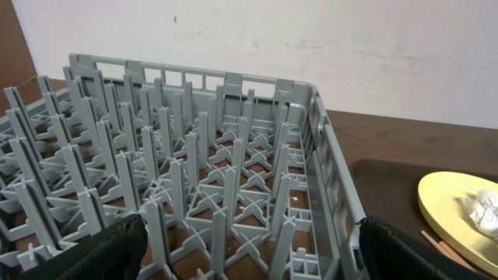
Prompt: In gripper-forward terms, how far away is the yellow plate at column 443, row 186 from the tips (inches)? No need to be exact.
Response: 9

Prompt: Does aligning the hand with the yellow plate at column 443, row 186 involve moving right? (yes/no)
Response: yes

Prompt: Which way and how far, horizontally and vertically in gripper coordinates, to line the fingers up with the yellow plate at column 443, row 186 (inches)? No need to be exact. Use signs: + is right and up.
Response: (11, -6)

